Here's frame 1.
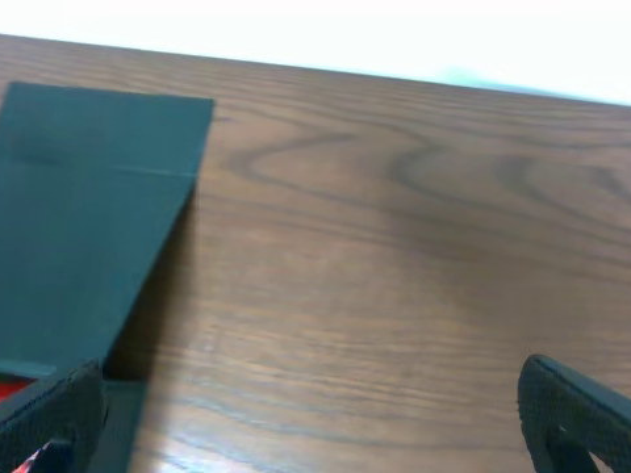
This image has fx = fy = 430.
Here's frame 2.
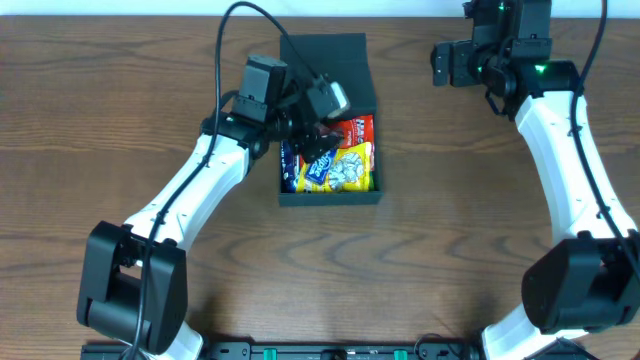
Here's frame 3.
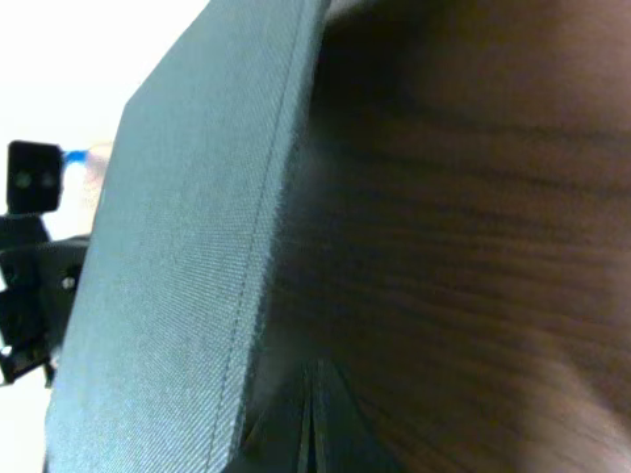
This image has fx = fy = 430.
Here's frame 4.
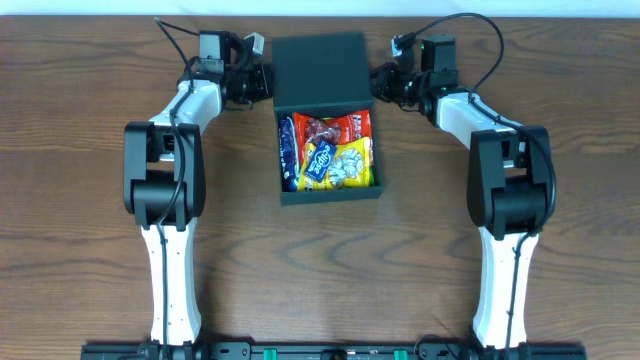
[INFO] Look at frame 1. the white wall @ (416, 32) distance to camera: 0.360 metres.
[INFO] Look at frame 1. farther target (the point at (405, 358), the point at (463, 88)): The point at (463, 88).
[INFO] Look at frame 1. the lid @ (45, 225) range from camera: 0.317 metres.
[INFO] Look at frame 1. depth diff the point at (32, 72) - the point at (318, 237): 0.055 metres.
